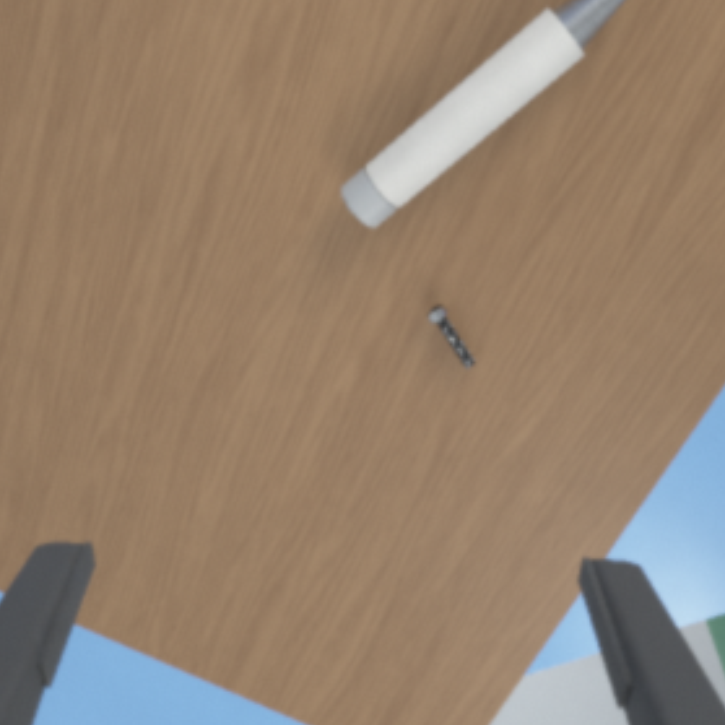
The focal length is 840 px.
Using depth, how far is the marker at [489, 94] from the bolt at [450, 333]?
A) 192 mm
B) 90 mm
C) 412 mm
B)

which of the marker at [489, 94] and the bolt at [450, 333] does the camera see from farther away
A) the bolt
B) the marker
A)

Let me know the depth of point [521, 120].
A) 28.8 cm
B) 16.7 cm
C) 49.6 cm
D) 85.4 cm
A)

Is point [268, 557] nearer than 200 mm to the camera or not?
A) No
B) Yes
A)

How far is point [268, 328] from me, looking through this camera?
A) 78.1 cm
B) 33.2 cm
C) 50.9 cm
B)

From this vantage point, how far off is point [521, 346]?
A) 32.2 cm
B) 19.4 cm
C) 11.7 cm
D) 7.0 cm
A)

